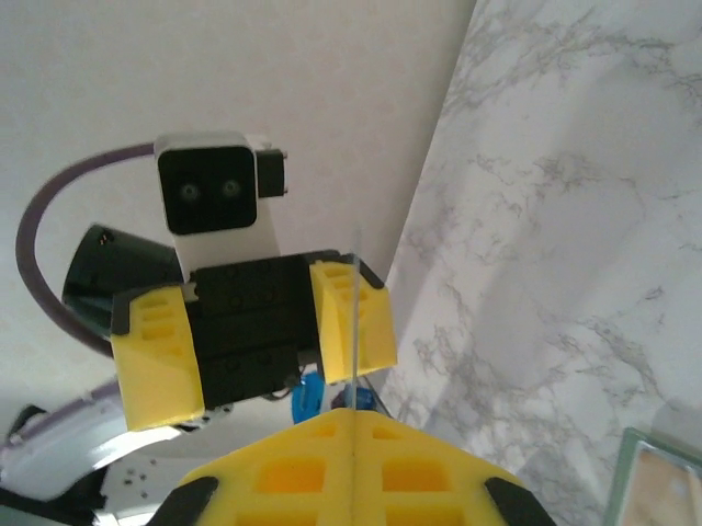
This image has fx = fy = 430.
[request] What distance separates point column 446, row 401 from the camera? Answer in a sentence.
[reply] In this image, the depth of point column 446, row 401 is roughly 500 mm.
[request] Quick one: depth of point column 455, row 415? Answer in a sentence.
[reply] Relative to the camera, point column 455, row 415 sits at a depth of 478 mm.
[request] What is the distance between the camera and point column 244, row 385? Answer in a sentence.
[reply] Along the camera's viewing axis, point column 244, row 385 is 207 mm out.
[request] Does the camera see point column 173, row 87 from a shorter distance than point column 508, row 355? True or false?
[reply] false
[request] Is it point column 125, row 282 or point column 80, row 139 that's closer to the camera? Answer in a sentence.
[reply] Comparing point column 125, row 282 and point column 80, row 139, the smaller distance from the camera belongs to point column 125, row 282.
